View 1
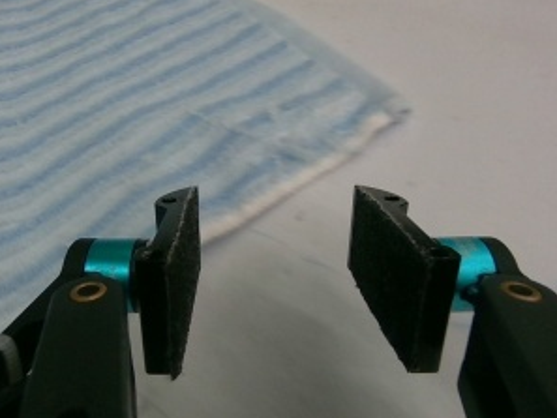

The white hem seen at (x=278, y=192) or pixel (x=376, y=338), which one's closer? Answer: Pixel (x=376, y=338)
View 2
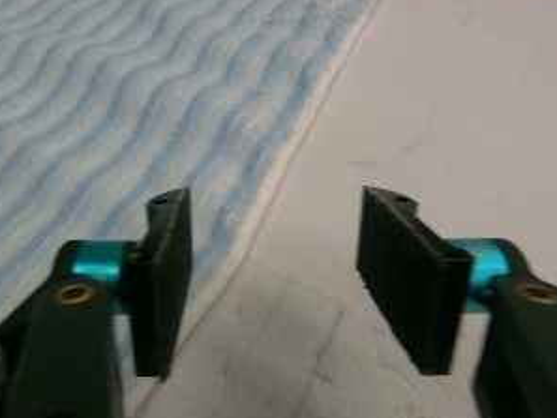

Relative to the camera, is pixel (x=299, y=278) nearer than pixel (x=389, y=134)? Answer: Yes
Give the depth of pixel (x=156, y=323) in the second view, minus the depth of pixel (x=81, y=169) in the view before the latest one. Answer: -79 mm
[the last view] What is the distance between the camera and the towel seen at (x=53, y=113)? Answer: Roughly 185 mm
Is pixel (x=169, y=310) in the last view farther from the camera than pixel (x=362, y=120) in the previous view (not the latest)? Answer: No
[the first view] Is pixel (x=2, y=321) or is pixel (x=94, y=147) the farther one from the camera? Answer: Pixel (x=94, y=147)
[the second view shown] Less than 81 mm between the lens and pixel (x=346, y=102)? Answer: No
